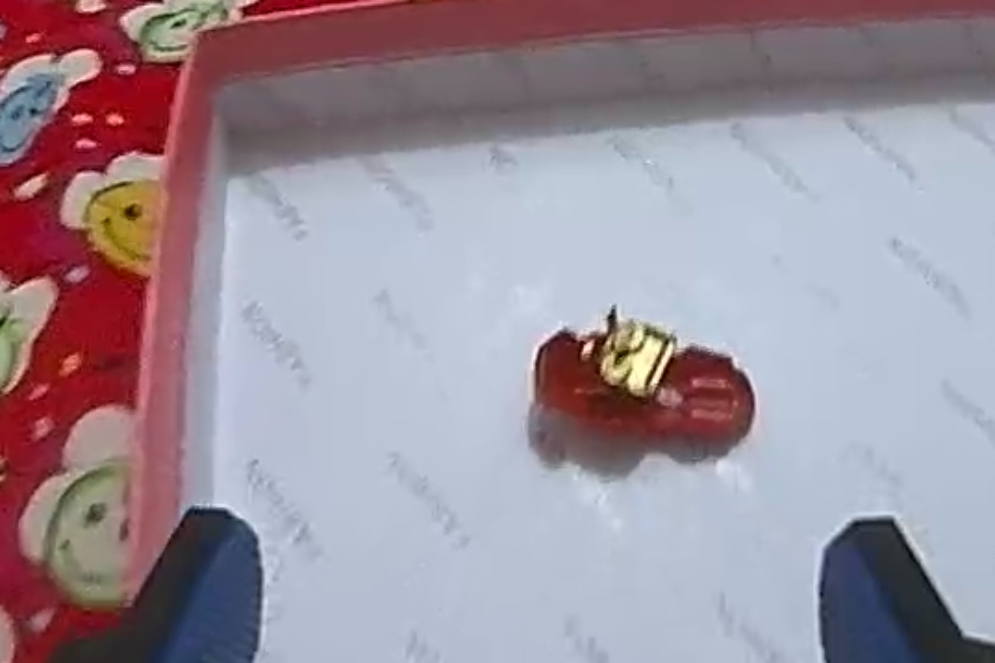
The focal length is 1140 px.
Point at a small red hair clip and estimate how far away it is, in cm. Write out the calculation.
Pixel: (627, 378)
Opposite edges: (541, 345), (747, 429)
Apparent size = sqrt((747 - 541)^2 + (429 - 345)^2) = 222 px
Physical size: about 4.2 cm
Depth = focal length * physical size / apparent size = 1140 * 4.2 / 222 = 21.6 cm
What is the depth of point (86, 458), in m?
0.201
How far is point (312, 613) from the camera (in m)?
0.189
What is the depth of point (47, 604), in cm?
18.7
